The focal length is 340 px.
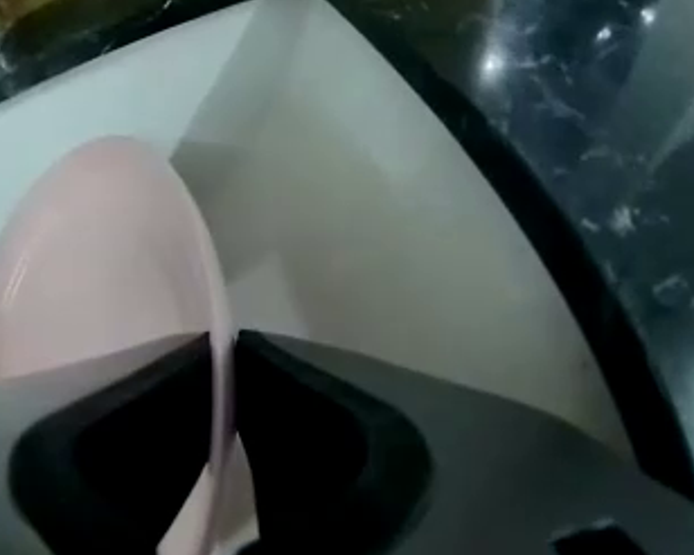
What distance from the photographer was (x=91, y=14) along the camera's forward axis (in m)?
0.110

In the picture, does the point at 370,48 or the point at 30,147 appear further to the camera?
the point at 30,147

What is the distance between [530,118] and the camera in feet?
0.240

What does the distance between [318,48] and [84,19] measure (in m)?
0.141

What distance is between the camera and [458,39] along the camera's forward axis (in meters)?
0.084

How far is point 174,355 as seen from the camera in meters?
0.089

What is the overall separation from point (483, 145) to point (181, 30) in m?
0.137

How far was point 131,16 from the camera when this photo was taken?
105 mm

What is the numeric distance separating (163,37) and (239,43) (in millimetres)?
39

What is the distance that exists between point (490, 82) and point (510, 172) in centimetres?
2.7

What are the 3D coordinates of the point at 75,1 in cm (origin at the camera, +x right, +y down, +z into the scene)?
(-16.5, -16.8, 11.8)

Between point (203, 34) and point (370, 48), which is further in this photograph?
point (203, 34)

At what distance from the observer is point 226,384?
101 mm

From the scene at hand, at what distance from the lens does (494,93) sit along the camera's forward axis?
0.077m

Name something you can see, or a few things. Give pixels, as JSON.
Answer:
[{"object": "plate", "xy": [89, 278]}]

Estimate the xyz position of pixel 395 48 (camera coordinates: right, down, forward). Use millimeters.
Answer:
(18, -66, 89)

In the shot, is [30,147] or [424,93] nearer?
[424,93]

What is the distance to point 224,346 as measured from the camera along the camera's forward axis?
0.100 metres
